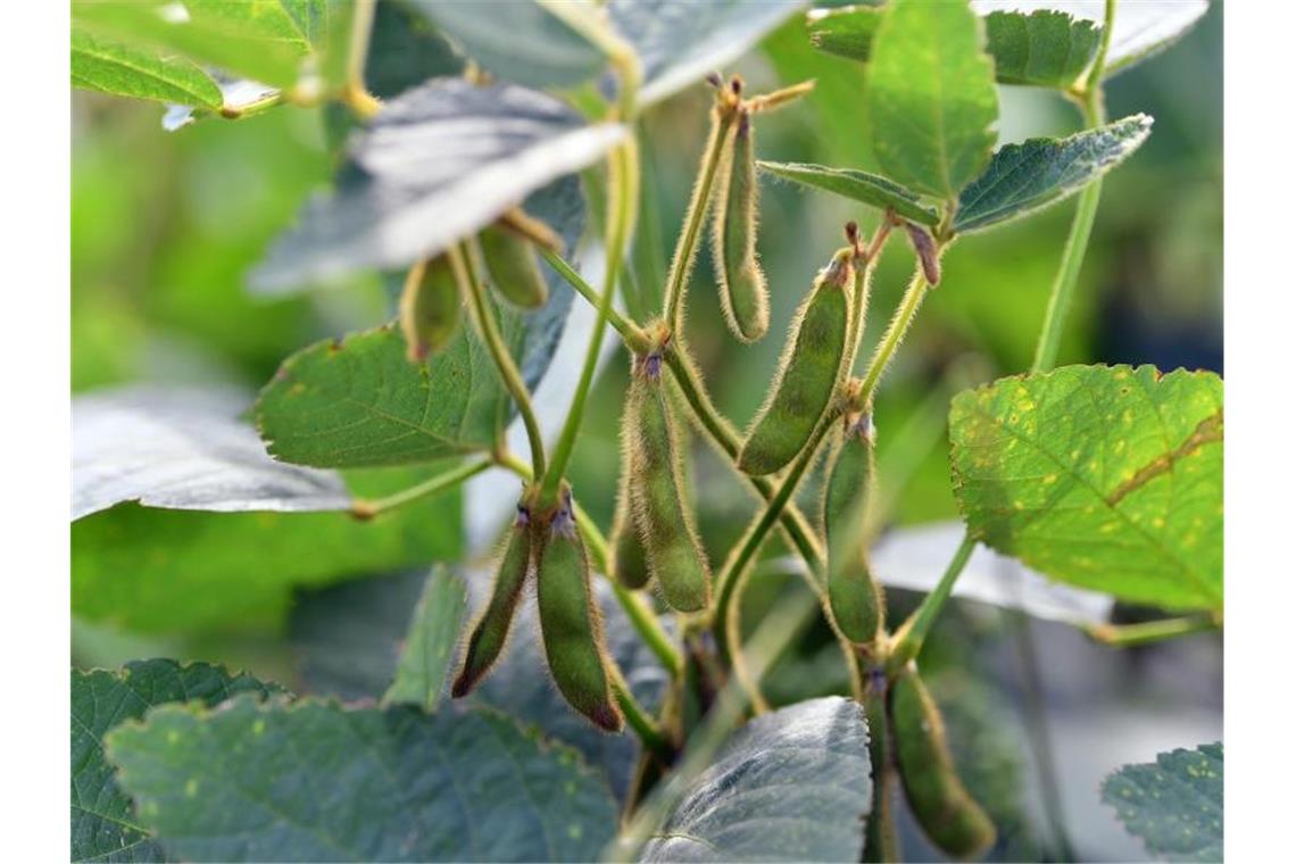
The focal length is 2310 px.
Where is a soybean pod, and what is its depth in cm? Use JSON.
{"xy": [663, 490], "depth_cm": 44.0}
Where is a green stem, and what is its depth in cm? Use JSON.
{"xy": [613, 266], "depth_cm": 38.4}
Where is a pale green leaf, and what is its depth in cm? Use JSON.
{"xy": [1101, 479], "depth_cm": 47.1}
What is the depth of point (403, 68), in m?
0.509
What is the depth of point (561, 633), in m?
0.429
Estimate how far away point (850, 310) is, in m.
0.435
